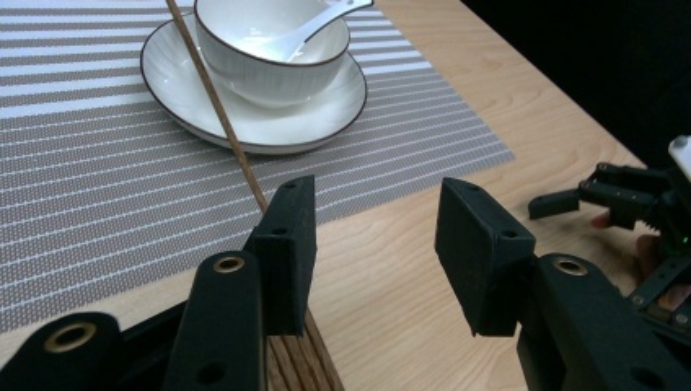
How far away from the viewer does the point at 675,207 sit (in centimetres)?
24.8

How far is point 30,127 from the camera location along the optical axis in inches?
9.46

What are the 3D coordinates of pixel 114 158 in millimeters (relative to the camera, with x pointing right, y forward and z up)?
(-160, 243, 26)

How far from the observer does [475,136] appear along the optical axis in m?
0.369

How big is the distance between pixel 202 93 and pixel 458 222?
26.7cm

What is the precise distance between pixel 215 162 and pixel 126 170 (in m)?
0.059

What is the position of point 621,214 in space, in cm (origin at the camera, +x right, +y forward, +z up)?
(22.1, 28.1, -1.5)

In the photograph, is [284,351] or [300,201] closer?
[300,201]

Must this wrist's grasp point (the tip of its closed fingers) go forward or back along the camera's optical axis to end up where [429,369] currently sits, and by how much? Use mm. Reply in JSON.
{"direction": "forward", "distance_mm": 103}

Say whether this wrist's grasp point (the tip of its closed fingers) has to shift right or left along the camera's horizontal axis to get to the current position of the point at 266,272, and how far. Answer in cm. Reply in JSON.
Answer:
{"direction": "left", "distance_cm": 2.7}

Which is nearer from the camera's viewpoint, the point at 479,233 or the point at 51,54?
the point at 479,233

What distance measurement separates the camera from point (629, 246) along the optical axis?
331 millimetres

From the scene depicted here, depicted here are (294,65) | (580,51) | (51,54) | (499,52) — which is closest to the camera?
(294,65)

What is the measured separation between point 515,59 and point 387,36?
20.2 cm

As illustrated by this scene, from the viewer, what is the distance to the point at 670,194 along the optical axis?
0.830ft

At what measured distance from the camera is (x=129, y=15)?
1.105ft

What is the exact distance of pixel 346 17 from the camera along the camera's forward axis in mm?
445

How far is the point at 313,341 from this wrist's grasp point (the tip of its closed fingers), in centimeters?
12.1

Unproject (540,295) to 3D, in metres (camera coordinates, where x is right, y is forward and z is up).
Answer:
(0.038, 0.068, -0.019)

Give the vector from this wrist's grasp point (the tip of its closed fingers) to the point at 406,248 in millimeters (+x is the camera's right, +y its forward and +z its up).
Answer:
(36, 151, -32)

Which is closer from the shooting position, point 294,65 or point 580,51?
point 294,65

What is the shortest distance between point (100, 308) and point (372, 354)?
0.154 m

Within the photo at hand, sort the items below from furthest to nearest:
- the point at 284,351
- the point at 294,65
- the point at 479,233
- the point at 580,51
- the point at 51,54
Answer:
the point at 580,51 → the point at 51,54 → the point at 294,65 → the point at 284,351 → the point at 479,233

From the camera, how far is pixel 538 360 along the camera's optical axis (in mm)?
68

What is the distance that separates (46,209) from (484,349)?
11.41 inches

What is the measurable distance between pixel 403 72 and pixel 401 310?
0.277m

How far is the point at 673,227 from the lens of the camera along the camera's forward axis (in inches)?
9.85
